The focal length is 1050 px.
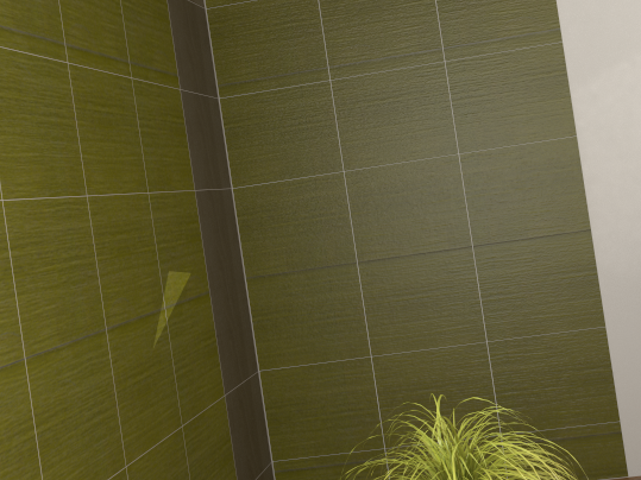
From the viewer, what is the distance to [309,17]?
4.71 m

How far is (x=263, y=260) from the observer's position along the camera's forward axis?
4.82 meters

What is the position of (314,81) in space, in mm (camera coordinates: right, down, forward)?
(-27, -714, 4723)

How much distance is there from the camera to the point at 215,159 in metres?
4.64

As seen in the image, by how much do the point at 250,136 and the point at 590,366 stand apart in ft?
5.99

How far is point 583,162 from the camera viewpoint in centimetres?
451

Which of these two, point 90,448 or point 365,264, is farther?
point 365,264

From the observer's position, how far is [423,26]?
4612mm

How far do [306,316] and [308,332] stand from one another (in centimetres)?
7

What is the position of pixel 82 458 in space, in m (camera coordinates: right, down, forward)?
(-0.66, 0.61, 3.04)

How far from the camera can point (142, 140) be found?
3.81 m

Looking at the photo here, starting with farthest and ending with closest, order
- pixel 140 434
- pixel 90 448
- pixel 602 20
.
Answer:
pixel 602 20
pixel 140 434
pixel 90 448

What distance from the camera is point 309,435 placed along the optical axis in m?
4.83

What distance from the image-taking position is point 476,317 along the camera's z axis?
15.2 feet

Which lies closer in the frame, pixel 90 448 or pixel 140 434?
pixel 90 448

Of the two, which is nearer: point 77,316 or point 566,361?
point 77,316

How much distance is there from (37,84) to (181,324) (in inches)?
47.7

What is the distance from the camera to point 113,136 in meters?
3.56

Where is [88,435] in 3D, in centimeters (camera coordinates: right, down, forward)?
(-66, 56, 310)

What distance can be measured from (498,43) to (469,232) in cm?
84

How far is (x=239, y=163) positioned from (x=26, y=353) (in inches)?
84.6

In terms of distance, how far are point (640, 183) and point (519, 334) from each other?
2.77 ft

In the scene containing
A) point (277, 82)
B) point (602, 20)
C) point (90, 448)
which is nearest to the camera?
point (90, 448)
